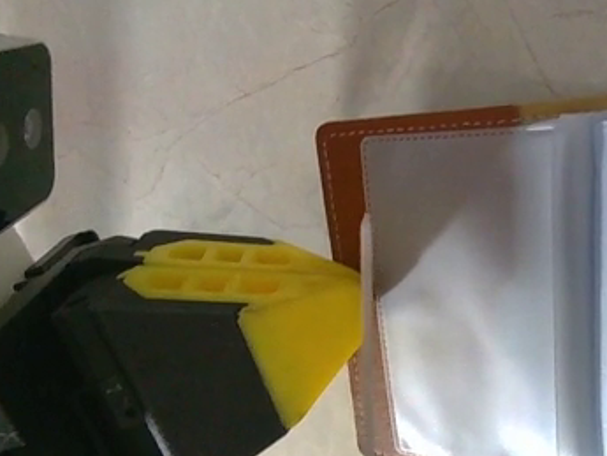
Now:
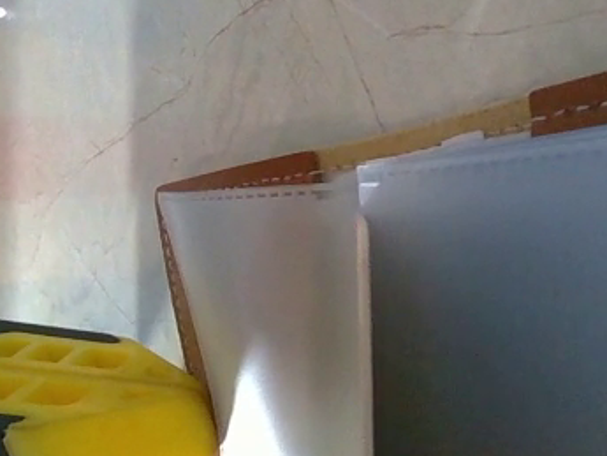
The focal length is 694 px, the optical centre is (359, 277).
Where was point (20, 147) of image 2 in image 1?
[134, 92]
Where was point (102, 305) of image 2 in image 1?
[249, 219]
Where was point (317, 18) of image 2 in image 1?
[486, 1]
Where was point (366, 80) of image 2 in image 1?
[530, 45]
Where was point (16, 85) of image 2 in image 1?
[129, 38]
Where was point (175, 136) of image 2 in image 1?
[337, 82]
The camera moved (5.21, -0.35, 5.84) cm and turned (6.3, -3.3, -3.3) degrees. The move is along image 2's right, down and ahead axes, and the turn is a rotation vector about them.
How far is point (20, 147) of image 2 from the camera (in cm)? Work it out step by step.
Same point in image 1: (134, 92)
Lens distortion: small
Corrected for the turn = (134, 92) rotated by (-6.3, 3.3, 3.3) degrees = (190, 163)
Parallax in x = 190 - 20 = 170 px
Pixels from centre = 190 - 359 = -169 px
Depth = (focal length × move right - pixels from centre × move ahead) / parallax = (694 × 5.21 - (-169) × 5.84) / 170 = (3615.74 - (-986.96)) / 170 = 4602.7 / 170 = 27.1 cm
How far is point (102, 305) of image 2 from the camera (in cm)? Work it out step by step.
Same point in image 1: (249, 219)
Lens distortion: small
Corrected for the turn = (249, 219) rotated by (-6.3, 3.3, 3.3) degrees = (291, 291)
Parallax in x = 291 - 102 = 189 px
Pixels from centre = 291 - 359 = -68 px
Depth = (focal length × move right - pixels from centre × move ahead) / parallax = (694 × 5.21 - (-68) × 5.84) / 189 = (3615.74 - (-397.12)) / 189 = 4012.86 / 189 = 21.2 cm
